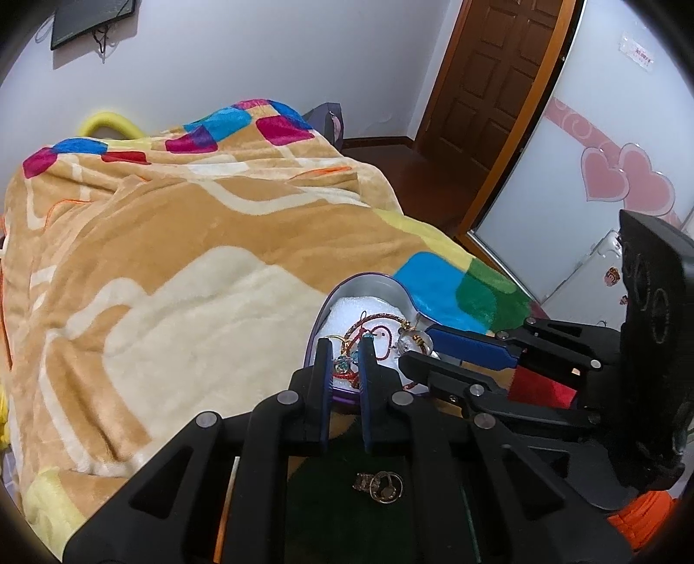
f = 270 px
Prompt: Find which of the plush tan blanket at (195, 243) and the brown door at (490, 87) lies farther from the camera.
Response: the brown door

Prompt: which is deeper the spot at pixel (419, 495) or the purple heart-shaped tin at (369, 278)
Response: the purple heart-shaped tin at (369, 278)

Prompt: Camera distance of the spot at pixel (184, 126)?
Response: 49.3 centimeters

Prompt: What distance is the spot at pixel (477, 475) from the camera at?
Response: 5.1 centimeters

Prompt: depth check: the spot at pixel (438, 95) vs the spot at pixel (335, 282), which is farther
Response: the spot at pixel (438, 95)

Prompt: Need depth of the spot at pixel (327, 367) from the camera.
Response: 9.6 centimeters

